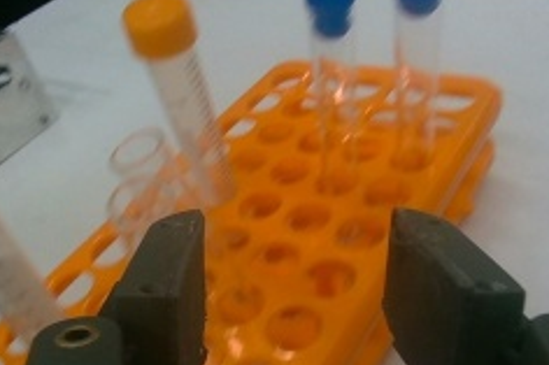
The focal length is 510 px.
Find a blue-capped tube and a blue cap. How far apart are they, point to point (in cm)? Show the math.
Blue-capped tube: pixel (412, 19), depth ≈ 15.2 cm
Blue cap: pixel (324, 5), depth ≈ 15.2 cm
Gap in the image plane ≈ 2.7 cm
Depth gap = 15.2 - 15.2 = 0.0 cm
Total distance = √(gap in the image plane² + depth gap²) = √(2.7² + 0.0²) = 2.7 cm
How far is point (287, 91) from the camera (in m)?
0.261
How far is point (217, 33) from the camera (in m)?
0.460
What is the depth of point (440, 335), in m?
0.081
